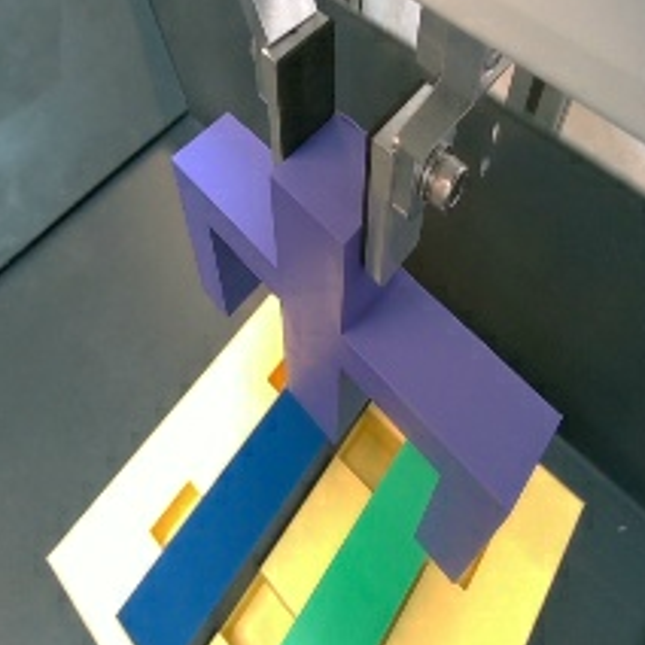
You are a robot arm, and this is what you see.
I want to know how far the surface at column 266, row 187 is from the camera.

18.6 centimeters

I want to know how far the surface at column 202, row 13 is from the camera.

43.3 centimeters

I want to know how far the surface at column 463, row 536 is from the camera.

16.0 centimeters

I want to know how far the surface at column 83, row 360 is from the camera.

39.7 centimeters

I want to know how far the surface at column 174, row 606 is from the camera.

24.3 centimeters

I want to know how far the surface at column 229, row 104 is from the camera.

46.6 centimeters

